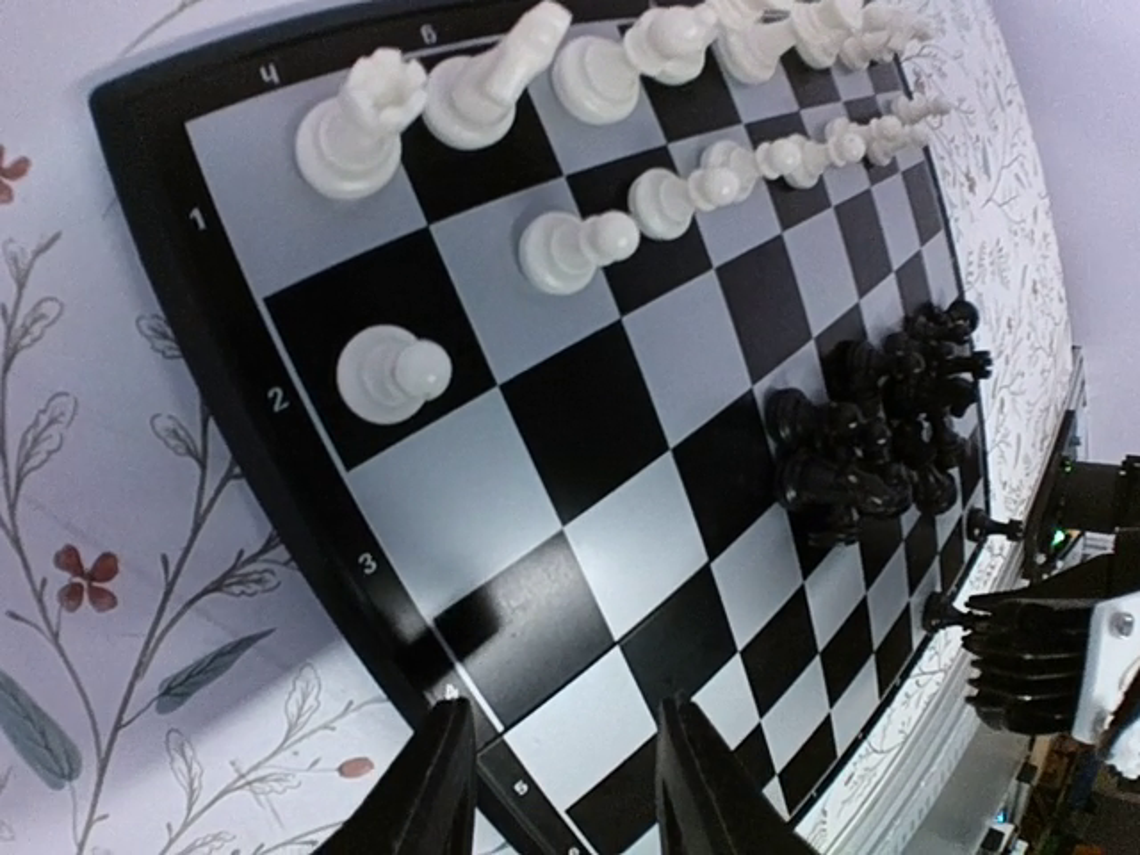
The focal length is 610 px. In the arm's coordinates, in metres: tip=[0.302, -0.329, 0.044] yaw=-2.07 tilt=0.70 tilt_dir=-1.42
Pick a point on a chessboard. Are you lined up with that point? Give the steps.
Chessboard: at (563, 551)
Going straight down, the gripper lands at: (501, 675)
Offset right in the picture ≈ 0.014 m
Offset up in the picture ≈ 0.024 m
Picture right, in the arm's axes = (cos(yaw), sin(yaw)) = (cos(-2.07), sin(-2.07)) = (-0.479, -0.878)
Picture up, in the arm's axes = (-sin(yaw), cos(yaw)) = (0.878, -0.479)
Move = offset right × picture right + offset up × picture up = 0.014 × (-0.479, -0.878) + 0.024 × (0.878, -0.479) = (0.014, -0.024) m
Target = tip + move = (0.302, -0.329) + (0.014, -0.024) = (0.316, -0.353) m
Length of the move = √(0.014² + (-0.024)²) = 0.028 m
Lined up (within 0.02 m)? 0.028 ≥ 0.02, so no
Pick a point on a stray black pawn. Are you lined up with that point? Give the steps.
Stray black pawn: at (980, 526)
Going straight down, the gripper lands at: (501, 675)
Offset right in the picture ≈ 0.255 m
Offset up in the picture ≈ -0.009 m, after correcting for the viewing angle (in raw pixels, the point is above the landing spot)
Picture right, in the arm's axes = (cos(yaw), sin(yaw)) = (cos(-2.07), sin(-2.07)) = (-0.479, -0.878)
Picture up, in the arm's axes = (-sin(yaw), cos(yaw)) = (0.878, -0.479)
Move = offset right × picture right + offset up × picture up = 0.255 × (-0.479, -0.878) + (-0.009) × (0.878, -0.479) = (-0.130, -0.220) m
Target = tip + move = (0.302, -0.329) + (-0.130, -0.220) = (0.172, -0.549) m
Length of the move = √((-0.130)² + (-0.220)²) = 0.256 m
Lined up (within 0.02 m)? 0.256 ≥ 0.02, so no
